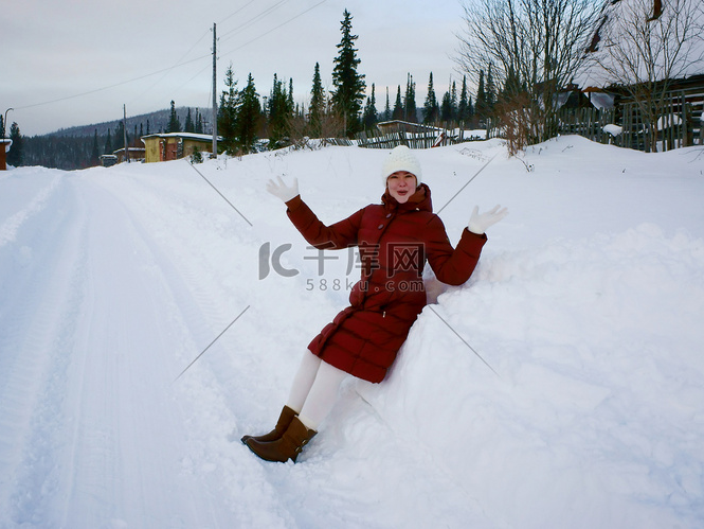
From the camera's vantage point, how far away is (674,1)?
14.0 meters

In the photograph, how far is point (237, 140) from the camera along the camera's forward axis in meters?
36.2

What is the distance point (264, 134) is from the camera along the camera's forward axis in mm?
55804

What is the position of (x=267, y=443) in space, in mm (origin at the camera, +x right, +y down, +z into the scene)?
(-445, 939, 2256)

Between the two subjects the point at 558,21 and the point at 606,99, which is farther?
the point at 606,99

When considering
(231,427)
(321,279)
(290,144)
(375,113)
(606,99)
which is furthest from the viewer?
(375,113)

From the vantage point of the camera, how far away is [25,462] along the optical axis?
208cm

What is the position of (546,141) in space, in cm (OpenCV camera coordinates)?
(565, -356, 1276)

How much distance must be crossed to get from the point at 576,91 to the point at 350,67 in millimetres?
24293

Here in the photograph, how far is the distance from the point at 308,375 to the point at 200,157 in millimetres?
29687

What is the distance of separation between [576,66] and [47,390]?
47.9 feet

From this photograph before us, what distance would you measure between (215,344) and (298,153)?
1504 centimetres

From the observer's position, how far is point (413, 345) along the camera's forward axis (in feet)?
8.09

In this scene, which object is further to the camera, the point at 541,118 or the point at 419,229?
the point at 541,118

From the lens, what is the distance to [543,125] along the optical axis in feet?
42.1

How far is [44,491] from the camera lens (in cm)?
194

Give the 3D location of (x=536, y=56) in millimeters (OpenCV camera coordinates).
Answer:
(5214, -5880, 12453)

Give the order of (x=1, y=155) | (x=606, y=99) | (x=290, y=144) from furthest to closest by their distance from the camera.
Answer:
1. (x=1, y=155)
2. (x=290, y=144)
3. (x=606, y=99)

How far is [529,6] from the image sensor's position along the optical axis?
1219 cm

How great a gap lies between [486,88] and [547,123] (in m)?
2.70

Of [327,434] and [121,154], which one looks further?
[121,154]

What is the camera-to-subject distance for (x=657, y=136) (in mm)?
11745

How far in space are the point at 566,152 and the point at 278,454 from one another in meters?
11.3
